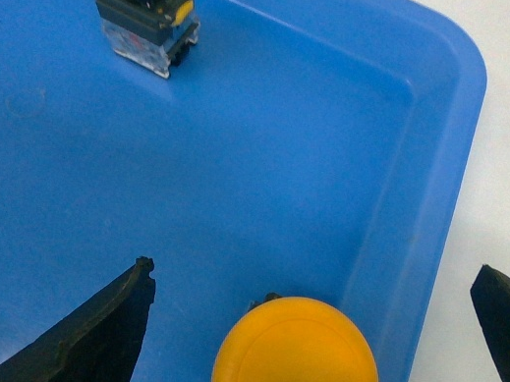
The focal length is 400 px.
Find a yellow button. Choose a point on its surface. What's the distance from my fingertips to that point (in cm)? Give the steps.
Where the fingertips would meet: at (313, 278), depth ≈ 10.1 cm
Yellow button: at (294, 358), depth ≈ 8.8 cm
Ahead = object depth - fingertip depth = 8.8 - 10.1 = -1.3 cm
Right of the fingertips ≈ -0.6 cm
Down from the fingertips ≈ 1.5 cm
Distance = sqrt(ahead^2 + right^2 + down^2) = sqrt((-1.3)^2 + (-0.6)^2 + 1.5^2) = 2.1 cm
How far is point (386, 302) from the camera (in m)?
0.14
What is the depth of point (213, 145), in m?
0.19
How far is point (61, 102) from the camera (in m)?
0.18
